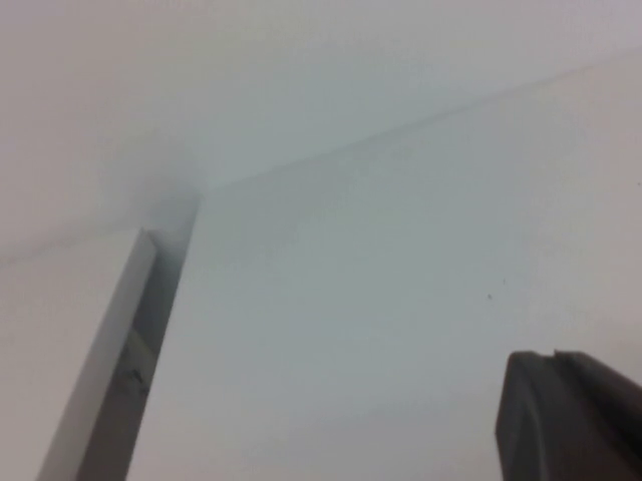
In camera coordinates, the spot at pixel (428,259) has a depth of 424 mm.
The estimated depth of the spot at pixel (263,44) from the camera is 561 mm.
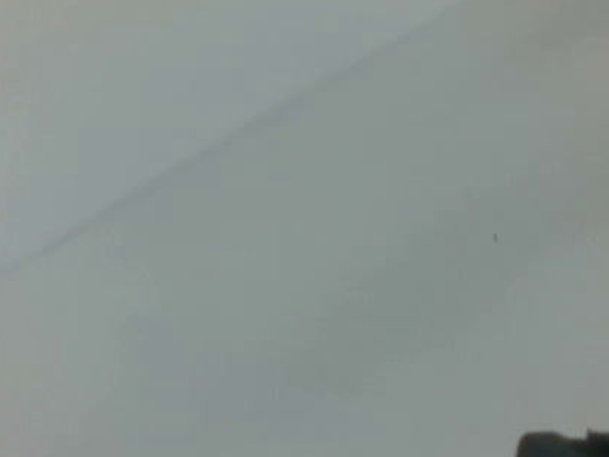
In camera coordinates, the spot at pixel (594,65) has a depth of 531 mm.
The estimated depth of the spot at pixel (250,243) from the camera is 537 mm.
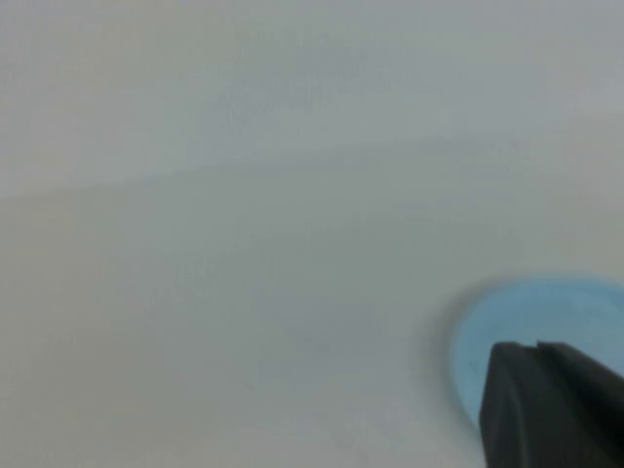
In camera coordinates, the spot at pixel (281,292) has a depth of 486 mm.
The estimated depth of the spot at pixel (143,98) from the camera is 542 mm.
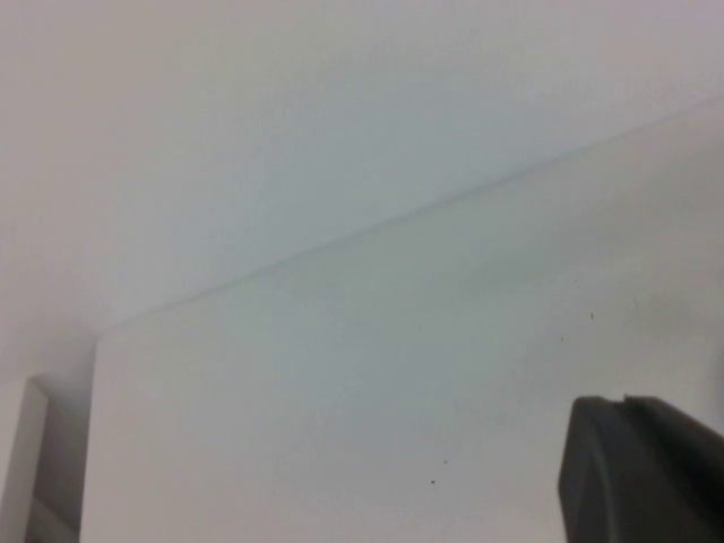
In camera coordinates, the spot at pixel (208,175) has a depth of 564 mm.
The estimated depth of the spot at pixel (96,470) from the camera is 513 mm.
